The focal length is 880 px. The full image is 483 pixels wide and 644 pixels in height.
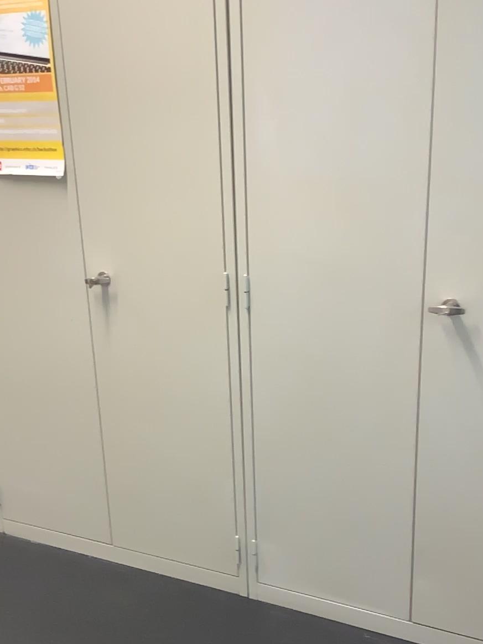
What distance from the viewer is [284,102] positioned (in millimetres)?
2173

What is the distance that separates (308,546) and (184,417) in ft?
1.68

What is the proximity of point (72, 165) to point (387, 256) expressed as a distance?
37.1 inches

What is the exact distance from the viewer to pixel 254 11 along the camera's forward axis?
215 centimetres

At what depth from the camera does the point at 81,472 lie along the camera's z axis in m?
2.81

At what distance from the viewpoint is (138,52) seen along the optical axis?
2.33m

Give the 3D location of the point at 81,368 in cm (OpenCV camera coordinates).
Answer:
(-49, 14, 269)

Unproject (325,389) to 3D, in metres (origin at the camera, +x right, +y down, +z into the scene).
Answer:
(0.22, 0.18, 2.32)

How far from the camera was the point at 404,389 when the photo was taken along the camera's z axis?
2221mm

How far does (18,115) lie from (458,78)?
1244 mm

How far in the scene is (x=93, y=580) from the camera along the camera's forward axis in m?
2.74

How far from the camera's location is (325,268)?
2236 mm

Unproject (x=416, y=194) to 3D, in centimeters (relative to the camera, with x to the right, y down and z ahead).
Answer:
(40, -29, 208)

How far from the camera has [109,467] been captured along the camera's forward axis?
2.75 metres

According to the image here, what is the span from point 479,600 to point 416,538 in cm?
22

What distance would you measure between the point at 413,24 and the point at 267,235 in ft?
1.98

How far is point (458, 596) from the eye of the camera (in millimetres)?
2296
